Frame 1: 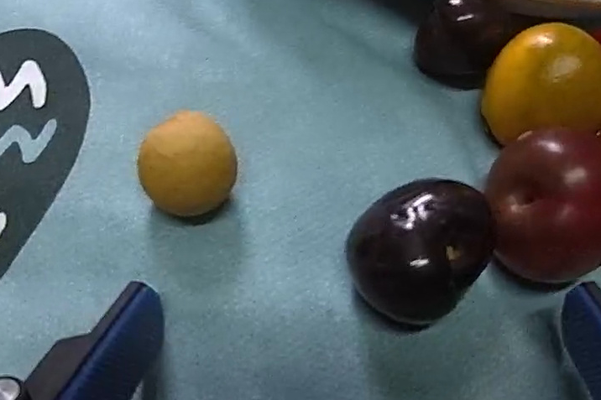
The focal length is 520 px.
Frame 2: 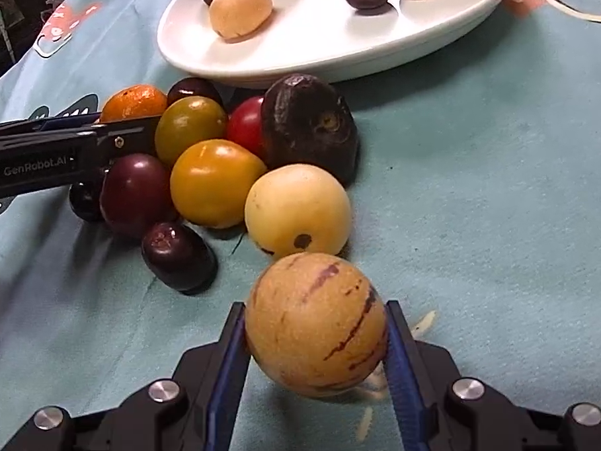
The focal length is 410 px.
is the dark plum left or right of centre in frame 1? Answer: Right.
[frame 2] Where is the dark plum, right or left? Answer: Left.
